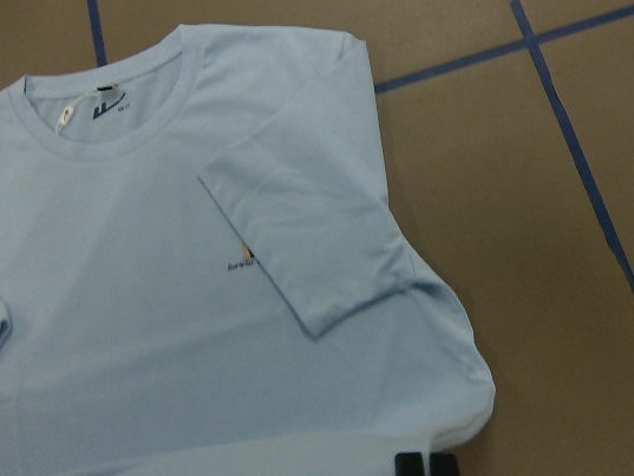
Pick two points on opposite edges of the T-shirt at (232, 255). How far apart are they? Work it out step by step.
True size ≈ 38.6 cm
Opposite edges: (214, 23), (249, 453)
Size in pixels = √((249 - 214)² + (453 - 23)²) = 431 px
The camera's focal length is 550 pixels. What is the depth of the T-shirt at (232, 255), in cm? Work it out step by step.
Distance from the camera = focal length × true size / size in pixels = 550 × 38.6 / 431 = 49.3 cm
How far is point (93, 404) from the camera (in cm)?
44.5
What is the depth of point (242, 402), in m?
0.435
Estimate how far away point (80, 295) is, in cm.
47.1
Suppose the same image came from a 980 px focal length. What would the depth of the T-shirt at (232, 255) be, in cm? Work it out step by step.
Distance from the camera = focal length × true size / size in pixels = 980 × 38.6 / 431 = 87.8 cm
